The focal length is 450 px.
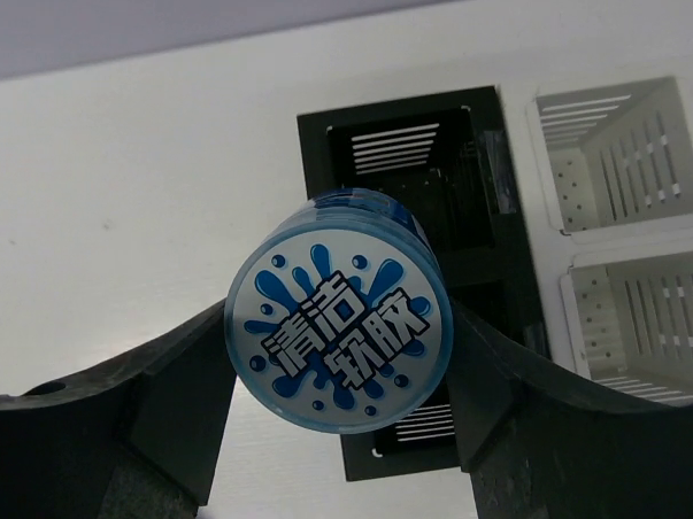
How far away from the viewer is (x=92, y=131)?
1.257 feet

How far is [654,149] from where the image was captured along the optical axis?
0.824 feet

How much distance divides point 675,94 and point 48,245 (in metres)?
0.449

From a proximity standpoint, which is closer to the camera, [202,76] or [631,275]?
[631,275]

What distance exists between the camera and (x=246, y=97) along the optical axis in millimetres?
378

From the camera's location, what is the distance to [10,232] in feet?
1.238

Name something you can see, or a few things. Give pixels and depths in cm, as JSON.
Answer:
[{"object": "black box", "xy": [394, 108], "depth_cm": 23.6}, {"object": "blue tape roll", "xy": [340, 318], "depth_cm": 11.9}]

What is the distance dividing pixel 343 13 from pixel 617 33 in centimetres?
23.1

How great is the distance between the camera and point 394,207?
15.1 centimetres

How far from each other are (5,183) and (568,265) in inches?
17.12

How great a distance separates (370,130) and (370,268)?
0.152 meters

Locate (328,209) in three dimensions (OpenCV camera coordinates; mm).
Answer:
(-5, -14, 129)

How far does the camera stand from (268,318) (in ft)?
0.398

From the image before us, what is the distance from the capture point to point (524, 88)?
23.2 centimetres

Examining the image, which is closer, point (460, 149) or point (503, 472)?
point (503, 472)

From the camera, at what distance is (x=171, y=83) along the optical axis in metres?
0.383

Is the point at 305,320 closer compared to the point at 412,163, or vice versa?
the point at 305,320

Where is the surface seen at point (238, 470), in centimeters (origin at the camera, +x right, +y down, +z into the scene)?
(-8.2, 16.0, 34.5)
